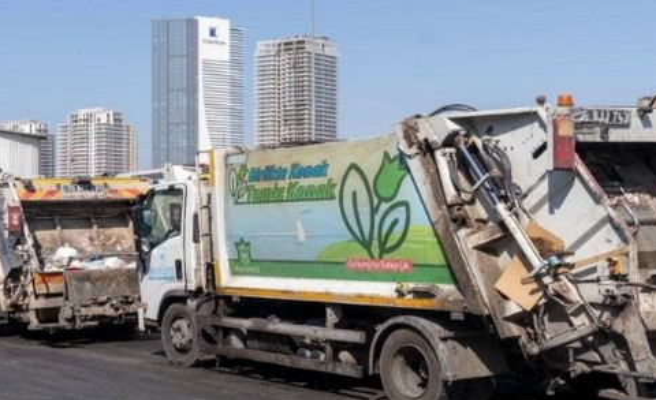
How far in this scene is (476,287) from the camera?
28.5 feet

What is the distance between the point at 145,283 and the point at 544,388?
5514 mm

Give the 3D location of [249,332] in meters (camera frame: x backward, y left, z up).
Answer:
(-11.91, 0.85, -1.45)

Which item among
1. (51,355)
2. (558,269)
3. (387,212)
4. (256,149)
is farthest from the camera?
(51,355)

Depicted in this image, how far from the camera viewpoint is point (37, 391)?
1134 centimetres

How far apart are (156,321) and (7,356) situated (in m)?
2.43

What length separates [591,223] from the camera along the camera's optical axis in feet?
26.3

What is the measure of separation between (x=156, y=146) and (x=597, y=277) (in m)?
14.4

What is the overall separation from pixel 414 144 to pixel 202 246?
3824mm

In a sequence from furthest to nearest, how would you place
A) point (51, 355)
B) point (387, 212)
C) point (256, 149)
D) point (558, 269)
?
point (51, 355) → point (256, 149) → point (387, 212) → point (558, 269)

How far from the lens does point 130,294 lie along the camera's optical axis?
15985 millimetres

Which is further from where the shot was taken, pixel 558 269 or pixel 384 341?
pixel 384 341

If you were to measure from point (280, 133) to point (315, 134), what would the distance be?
2.72 feet

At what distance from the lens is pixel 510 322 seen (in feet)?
28.2

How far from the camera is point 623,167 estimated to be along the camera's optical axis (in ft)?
30.8

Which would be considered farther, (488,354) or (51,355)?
(51,355)

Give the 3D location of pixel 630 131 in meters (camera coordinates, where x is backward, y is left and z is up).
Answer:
(-8.83, -2.50, 0.56)

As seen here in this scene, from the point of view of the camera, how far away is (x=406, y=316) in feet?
31.3

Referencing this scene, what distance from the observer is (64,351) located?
15.2 m

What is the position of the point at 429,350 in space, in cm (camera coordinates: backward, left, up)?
(-922, -87, -128)

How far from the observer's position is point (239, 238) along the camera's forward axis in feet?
38.8

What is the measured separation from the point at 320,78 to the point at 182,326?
5.33 m

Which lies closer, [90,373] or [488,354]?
[488,354]
